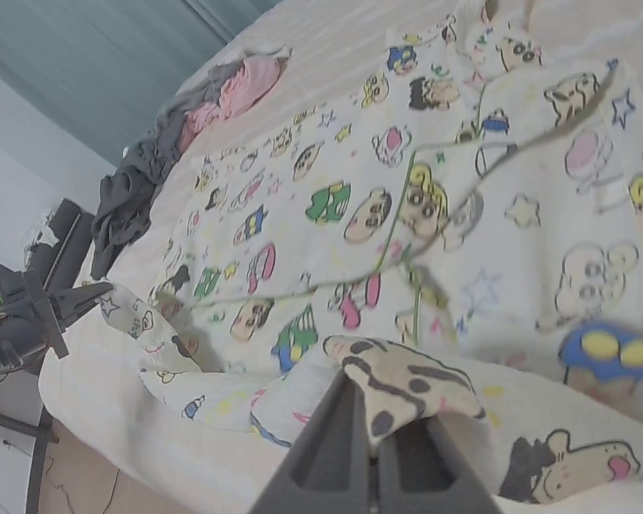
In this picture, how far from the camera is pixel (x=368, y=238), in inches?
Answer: approx. 10.0 inches
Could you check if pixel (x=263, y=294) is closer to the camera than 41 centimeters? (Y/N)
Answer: Y
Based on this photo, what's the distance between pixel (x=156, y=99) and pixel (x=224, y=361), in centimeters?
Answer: approx. 208.6 centimeters
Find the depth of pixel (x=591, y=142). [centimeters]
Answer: approx. 16.0 centimeters
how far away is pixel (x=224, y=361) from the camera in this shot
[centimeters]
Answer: approx. 30.7 centimeters
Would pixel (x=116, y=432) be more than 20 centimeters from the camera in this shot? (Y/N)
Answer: Y
